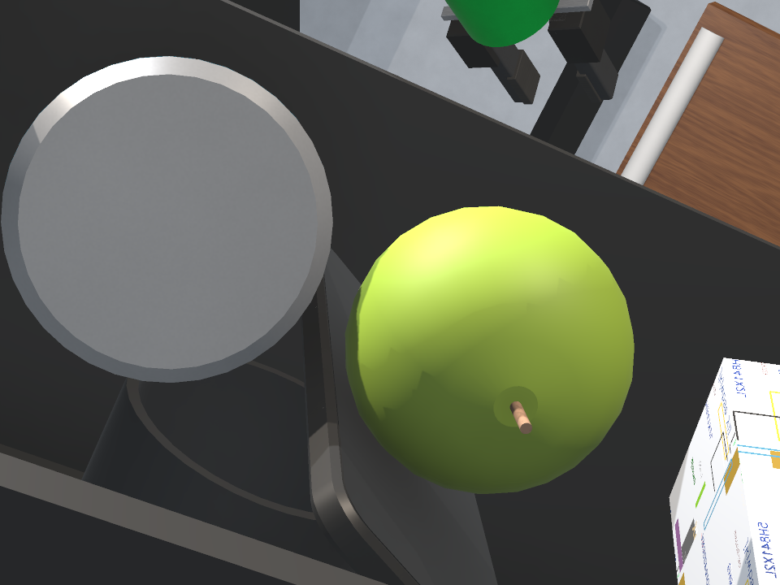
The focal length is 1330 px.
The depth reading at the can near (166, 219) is twelve inches.
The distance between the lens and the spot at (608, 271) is twelve inches.
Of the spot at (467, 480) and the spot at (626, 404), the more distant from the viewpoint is the spot at (626, 404).
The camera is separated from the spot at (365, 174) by seventeen inches.
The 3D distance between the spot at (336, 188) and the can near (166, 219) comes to five inches.
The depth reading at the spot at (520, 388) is eleven inches.
